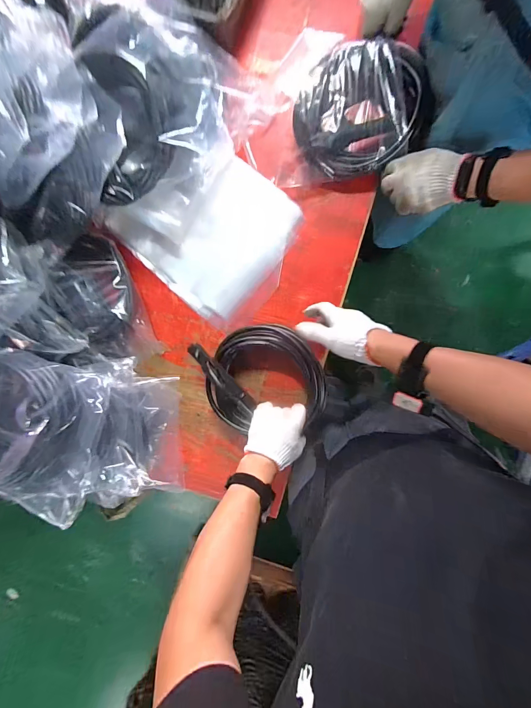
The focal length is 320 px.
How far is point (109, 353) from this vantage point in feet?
2.331

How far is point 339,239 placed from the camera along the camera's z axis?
2.155 feet

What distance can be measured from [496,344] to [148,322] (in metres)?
1.547

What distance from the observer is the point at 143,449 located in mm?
617

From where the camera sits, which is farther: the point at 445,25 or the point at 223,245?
the point at 223,245

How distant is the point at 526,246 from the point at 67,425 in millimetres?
1925

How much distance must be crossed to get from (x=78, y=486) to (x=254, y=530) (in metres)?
0.293

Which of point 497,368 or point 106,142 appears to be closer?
point 497,368

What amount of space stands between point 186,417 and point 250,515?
0.298 metres

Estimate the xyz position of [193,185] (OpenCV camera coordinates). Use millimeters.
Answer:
(-140, -329, 625)

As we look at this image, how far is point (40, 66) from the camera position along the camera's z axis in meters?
0.536

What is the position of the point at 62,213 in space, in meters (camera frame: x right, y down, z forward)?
(-0.390, -0.270, 0.618)

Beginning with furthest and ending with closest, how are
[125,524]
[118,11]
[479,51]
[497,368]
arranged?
[125,524] → [118,11] → [479,51] → [497,368]

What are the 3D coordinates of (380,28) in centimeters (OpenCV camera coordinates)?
(20.3, -57.6, 56.9)

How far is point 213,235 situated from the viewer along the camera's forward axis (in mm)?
675

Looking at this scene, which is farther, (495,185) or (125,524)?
(125,524)

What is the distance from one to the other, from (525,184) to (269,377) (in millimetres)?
519

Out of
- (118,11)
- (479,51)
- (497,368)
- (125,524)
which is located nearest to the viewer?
(497,368)

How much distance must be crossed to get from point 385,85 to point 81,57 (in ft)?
1.664

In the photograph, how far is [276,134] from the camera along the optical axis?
62.9cm

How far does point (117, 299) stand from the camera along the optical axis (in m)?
0.661

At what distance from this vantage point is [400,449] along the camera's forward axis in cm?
47.4

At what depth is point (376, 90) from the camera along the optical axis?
1.862 ft
